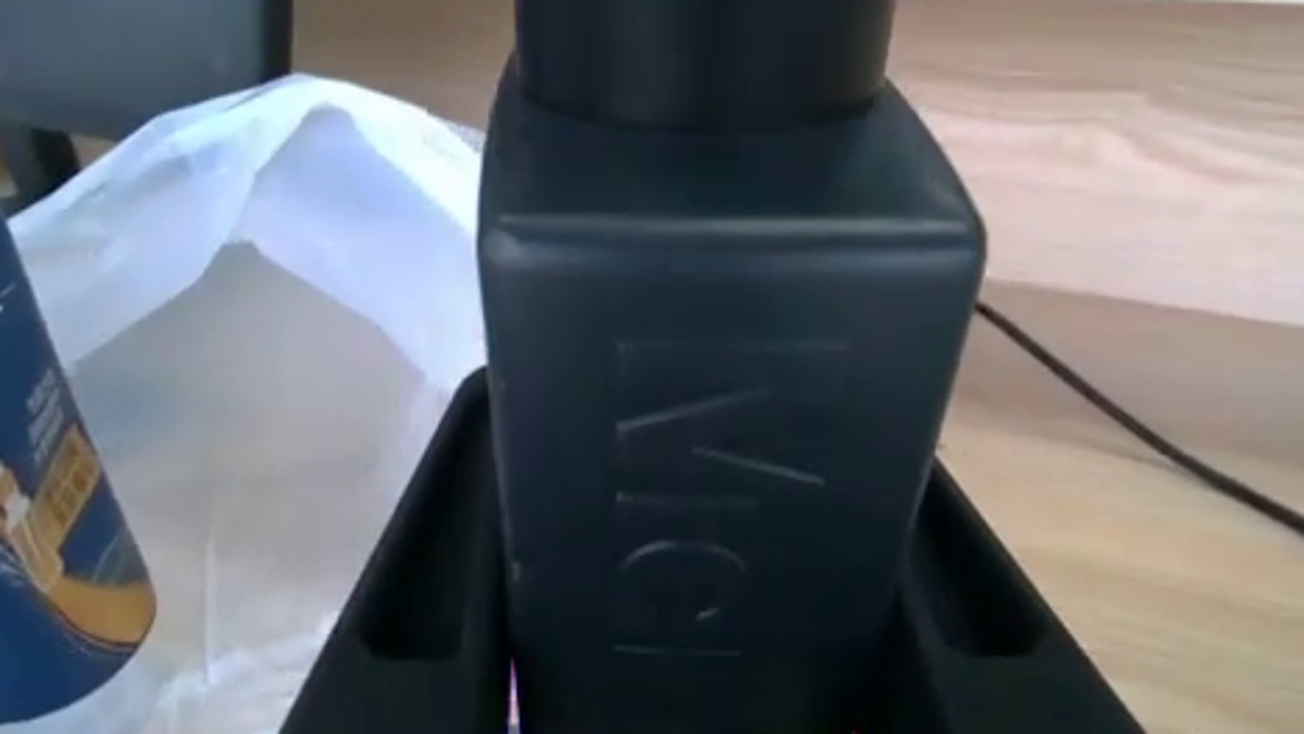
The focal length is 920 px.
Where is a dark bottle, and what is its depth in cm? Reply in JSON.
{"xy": [732, 235], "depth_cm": 5.9}
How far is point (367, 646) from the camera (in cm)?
8.0
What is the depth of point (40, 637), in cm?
20.9
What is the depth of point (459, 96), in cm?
56.0
